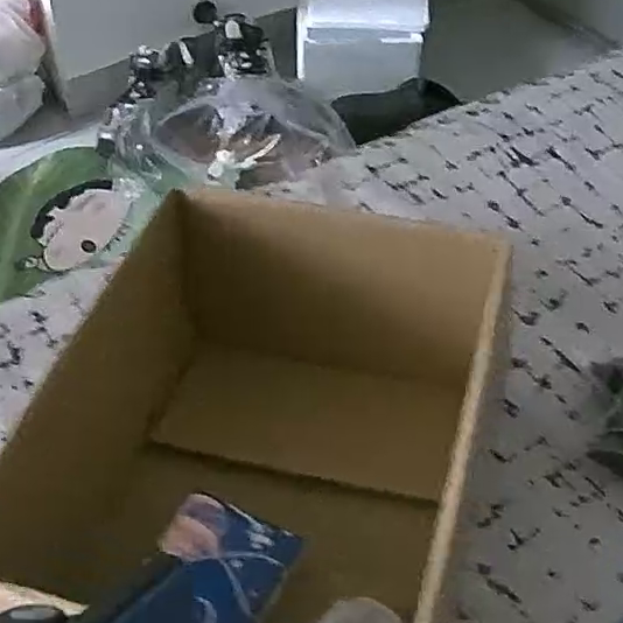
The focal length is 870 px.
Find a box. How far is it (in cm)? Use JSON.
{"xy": [362, 28], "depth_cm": 129.4}
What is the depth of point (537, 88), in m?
0.59
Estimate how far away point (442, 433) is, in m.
0.40
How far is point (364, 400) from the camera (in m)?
0.41
